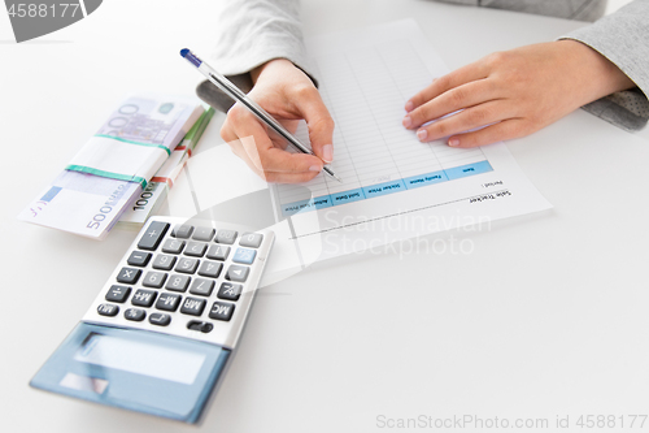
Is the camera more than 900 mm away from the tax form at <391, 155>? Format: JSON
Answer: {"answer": false}
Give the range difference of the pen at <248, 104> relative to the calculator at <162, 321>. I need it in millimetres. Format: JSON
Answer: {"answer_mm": 76}
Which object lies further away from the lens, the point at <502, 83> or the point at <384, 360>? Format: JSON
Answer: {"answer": "point at <502, 83>"}
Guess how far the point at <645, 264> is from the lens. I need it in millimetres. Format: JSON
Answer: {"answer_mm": 405}
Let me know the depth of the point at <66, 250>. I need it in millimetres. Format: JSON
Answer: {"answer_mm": 445}
